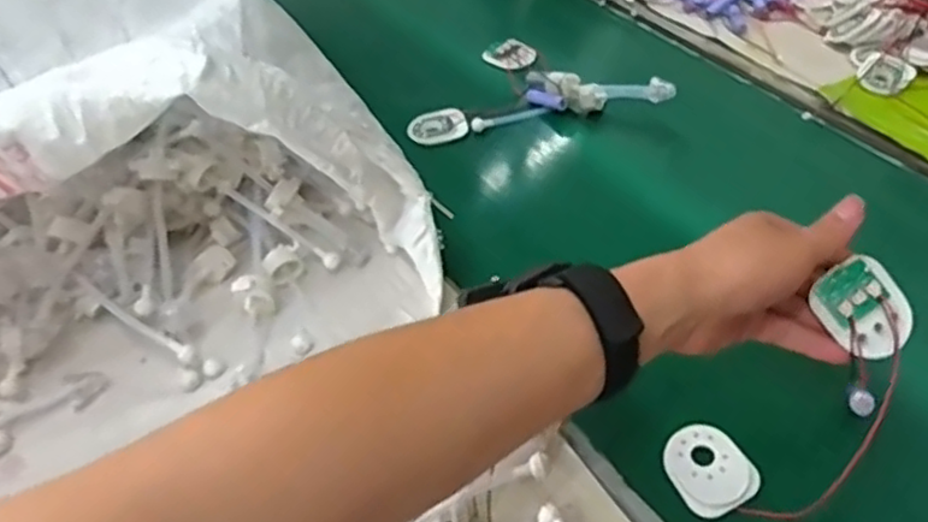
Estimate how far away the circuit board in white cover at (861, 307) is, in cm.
46.8
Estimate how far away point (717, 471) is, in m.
0.474
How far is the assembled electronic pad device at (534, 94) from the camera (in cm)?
82.4
